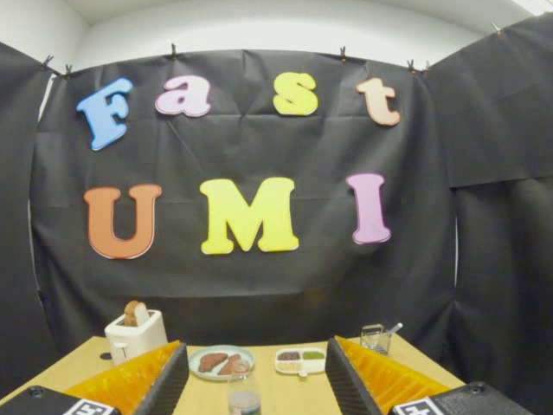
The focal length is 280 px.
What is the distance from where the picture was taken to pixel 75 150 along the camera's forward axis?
3.026 feet

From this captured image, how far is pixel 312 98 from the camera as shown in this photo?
108.3 centimetres

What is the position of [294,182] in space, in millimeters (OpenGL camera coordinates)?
(68, 107, -1031)

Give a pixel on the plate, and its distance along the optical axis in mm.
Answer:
(221,362), 710 mm

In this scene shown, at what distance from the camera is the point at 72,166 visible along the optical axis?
0.91 meters

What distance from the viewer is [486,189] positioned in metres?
0.89

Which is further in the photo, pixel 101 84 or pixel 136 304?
pixel 101 84

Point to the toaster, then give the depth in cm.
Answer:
(136, 333), 60.9 cm

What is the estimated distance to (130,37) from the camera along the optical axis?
104.4cm

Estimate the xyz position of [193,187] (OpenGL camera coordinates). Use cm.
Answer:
(-30.0, 8.6, -98.4)

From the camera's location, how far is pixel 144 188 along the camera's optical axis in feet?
3.13

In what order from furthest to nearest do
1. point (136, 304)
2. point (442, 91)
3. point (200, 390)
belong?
point (442, 91), point (136, 304), point (200, 390)

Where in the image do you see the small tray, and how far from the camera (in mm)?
[299,359], 720 mm

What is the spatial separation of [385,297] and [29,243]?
58.04 inches

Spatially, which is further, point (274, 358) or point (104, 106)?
point (104, 106)

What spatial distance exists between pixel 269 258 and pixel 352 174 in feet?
1.58

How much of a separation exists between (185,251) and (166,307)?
0.820ft

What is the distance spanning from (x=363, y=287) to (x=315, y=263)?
0.738ft

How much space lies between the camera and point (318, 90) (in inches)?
43.16

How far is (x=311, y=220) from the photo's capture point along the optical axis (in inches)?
39.88
